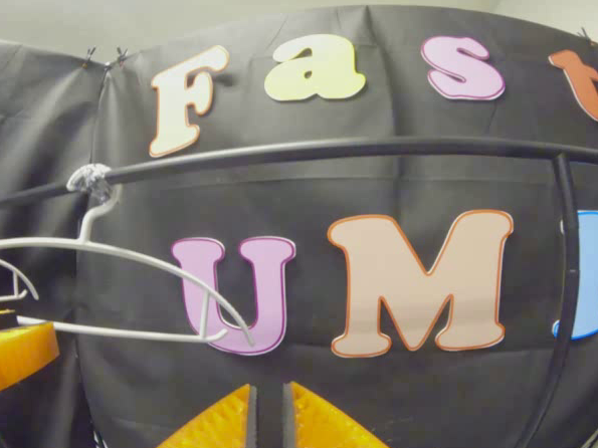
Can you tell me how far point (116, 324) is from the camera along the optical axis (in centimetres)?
68.6

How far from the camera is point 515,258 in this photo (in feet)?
1.749

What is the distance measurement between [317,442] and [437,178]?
1.990 ft

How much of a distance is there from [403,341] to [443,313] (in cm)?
9.8

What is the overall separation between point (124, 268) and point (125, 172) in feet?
1.784

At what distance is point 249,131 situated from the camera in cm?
71.3

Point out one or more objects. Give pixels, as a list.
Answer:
- big hanger (104, 251)

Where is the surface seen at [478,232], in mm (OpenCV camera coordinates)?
(340, 10, 543)

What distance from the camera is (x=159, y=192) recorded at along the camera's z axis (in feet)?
2.414

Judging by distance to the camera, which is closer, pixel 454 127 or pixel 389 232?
pixel 389 232

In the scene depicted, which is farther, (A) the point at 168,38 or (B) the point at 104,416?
(A) the point at 168,38

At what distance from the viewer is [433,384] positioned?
0.548 m

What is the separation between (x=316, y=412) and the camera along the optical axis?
9.8cm

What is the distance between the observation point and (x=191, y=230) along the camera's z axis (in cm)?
69.7

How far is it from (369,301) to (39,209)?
809 mm

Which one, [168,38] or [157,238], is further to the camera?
[168,38]

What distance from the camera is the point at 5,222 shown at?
1.720 feet

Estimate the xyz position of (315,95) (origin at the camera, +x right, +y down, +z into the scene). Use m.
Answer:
(0.043, -0.340, 0.702)
